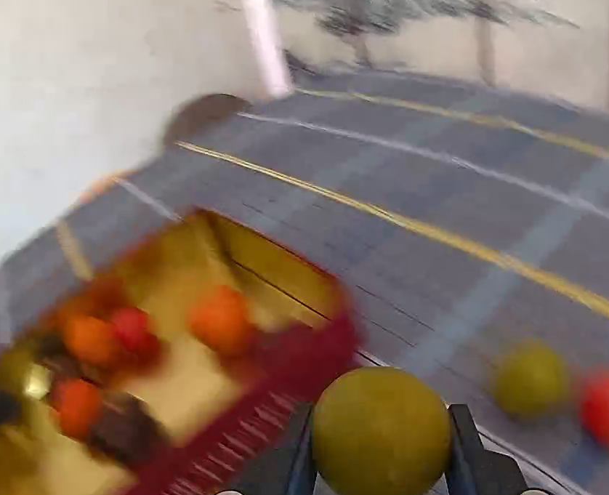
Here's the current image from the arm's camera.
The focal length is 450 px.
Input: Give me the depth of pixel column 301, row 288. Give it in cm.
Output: 27 centimetres.
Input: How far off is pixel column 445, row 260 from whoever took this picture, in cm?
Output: 29 centimetres.
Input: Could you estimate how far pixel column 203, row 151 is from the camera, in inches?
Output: 24 inches.
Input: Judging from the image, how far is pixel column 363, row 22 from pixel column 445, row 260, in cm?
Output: 132 centimetres.
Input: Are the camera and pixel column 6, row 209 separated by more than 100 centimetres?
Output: Yes.
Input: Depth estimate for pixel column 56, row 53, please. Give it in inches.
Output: 54 inches.
